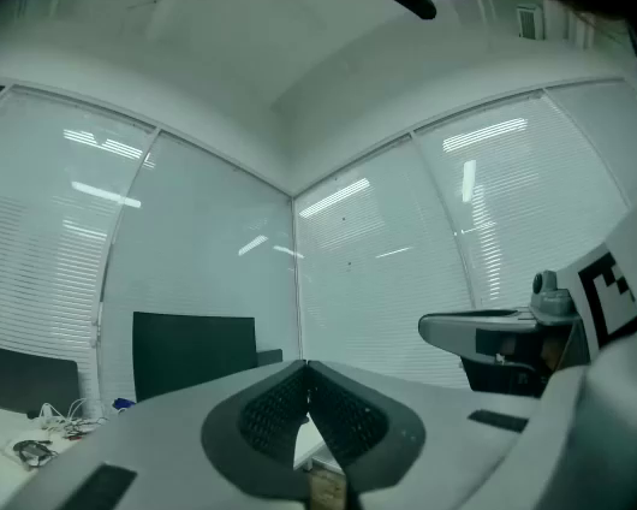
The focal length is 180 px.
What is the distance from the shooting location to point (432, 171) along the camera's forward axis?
1108 millimetres

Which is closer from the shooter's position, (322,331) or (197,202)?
(197,202)

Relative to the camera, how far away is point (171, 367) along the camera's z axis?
48.9 centimetres

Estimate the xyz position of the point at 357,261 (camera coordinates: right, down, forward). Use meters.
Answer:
(0.276, 0.045, 1.268)

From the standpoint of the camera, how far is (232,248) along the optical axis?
1143 mm

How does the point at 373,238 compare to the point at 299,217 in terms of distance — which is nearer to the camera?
the point at 373,238

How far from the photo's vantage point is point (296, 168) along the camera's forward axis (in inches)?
78.26

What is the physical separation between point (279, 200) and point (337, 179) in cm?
57.0

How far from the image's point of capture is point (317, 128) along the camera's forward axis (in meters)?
1.973

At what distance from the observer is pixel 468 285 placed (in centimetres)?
83.3

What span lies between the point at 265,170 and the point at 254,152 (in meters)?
0.212

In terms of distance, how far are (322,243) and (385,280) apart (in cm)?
60.1

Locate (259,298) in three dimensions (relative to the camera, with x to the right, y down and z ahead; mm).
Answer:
(-411, 300, 1187)

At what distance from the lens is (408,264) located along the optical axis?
1.066m

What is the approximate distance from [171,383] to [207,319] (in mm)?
315

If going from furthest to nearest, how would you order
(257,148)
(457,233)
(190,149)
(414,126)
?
(257,148), (414,126), (190,149), (457,233)

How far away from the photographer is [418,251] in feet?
3.425

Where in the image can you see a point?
[309,363]
